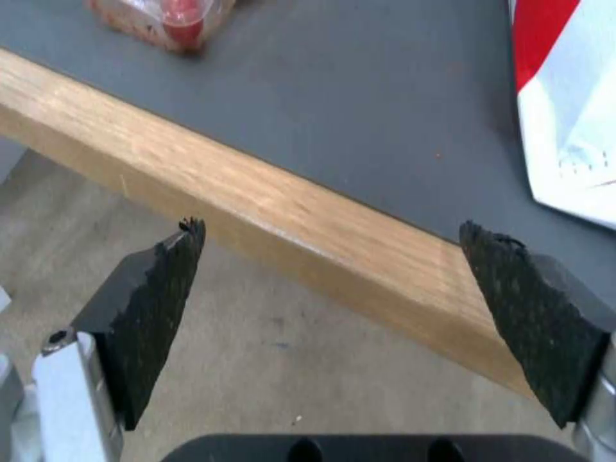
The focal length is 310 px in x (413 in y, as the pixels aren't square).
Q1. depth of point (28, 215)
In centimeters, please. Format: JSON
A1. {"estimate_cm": 98.1}

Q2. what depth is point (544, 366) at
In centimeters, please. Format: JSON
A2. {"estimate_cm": 8.6}

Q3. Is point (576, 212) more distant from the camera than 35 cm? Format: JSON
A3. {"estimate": false}

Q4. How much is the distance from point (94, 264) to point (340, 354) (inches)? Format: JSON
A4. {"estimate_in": 30.0}

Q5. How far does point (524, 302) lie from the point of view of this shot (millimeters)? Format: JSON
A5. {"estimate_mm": 93}

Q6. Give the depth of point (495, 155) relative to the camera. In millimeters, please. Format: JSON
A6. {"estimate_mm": 177}

